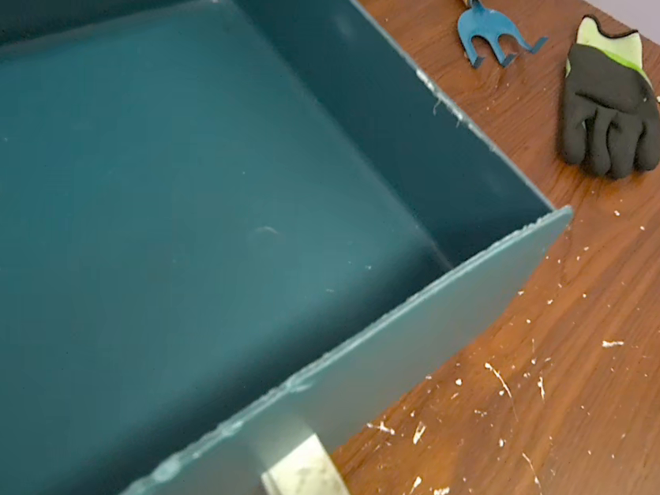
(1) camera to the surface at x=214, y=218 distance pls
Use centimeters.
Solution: 19.2
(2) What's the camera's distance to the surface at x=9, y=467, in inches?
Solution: 6.1
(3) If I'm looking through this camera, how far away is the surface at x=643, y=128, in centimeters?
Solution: 45.0
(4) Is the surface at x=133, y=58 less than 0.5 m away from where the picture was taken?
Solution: Yes
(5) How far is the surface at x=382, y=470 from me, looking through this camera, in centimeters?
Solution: 30.2
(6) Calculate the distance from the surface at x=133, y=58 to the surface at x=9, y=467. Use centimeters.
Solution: 13.3
